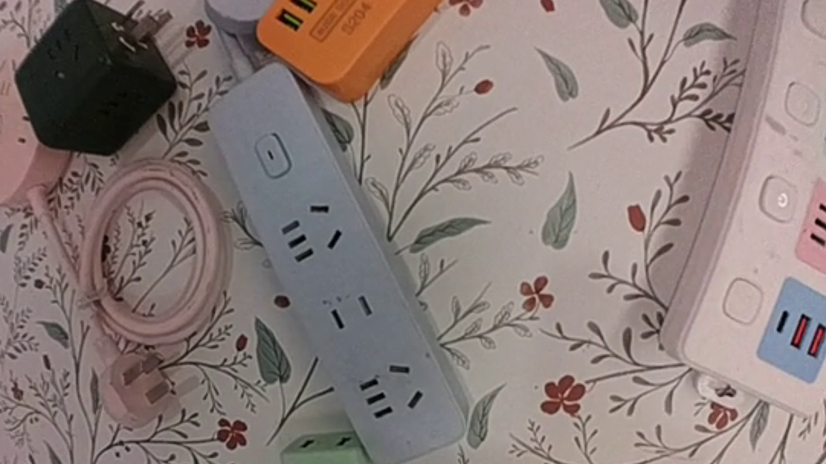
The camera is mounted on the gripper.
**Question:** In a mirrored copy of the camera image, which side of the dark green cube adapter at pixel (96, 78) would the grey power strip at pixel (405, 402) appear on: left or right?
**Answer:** left

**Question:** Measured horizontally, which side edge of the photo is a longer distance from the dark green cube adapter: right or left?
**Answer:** right

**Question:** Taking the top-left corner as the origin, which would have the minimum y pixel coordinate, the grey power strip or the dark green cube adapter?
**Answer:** the dark green cube adapter

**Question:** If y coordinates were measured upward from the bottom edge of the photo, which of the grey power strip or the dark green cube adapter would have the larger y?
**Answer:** the dark green cube adapter

